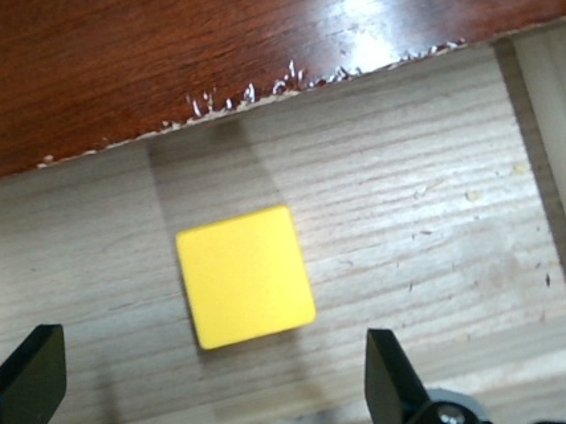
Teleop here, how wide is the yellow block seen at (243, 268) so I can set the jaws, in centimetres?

Around 4.9 cm across.

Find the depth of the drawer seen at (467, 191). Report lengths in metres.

Looks like 0.254 m.

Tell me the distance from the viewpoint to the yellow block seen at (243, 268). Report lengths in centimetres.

Around 21.0 cm.

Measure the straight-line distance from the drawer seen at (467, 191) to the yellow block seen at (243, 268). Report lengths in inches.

Roughly 4.8 in.

